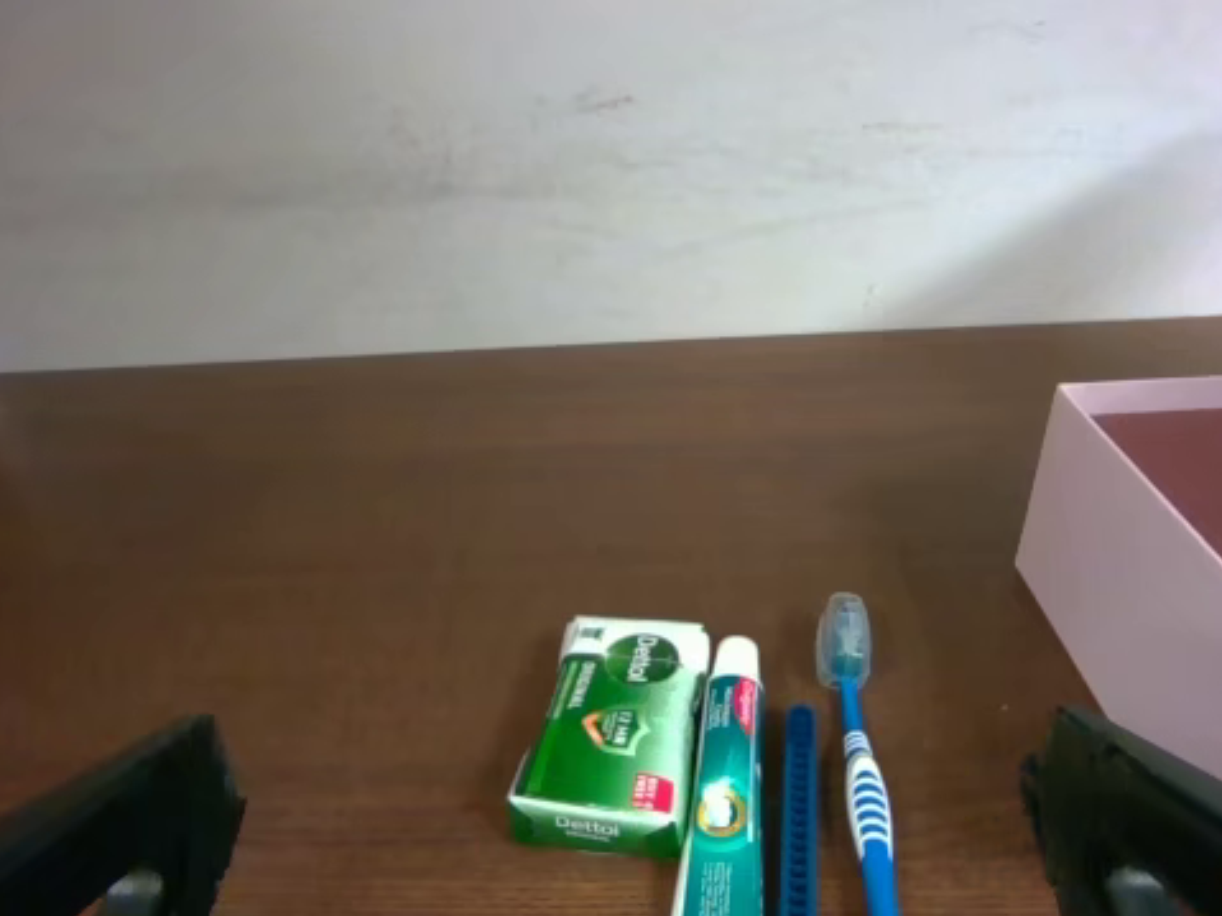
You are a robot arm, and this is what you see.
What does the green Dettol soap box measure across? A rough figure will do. For the green Dettol soap box, the width is 2 inches.
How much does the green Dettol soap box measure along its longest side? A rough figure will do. At its longest, the green Dettol soap box measures roughly 3 inches.
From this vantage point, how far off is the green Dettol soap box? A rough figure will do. The green Dettol soap box has a depth from the camera of 10 inches.
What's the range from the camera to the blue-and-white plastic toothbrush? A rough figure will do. The blue-and-white plastic toothbrush lies at roughly 13 inches from the camera.
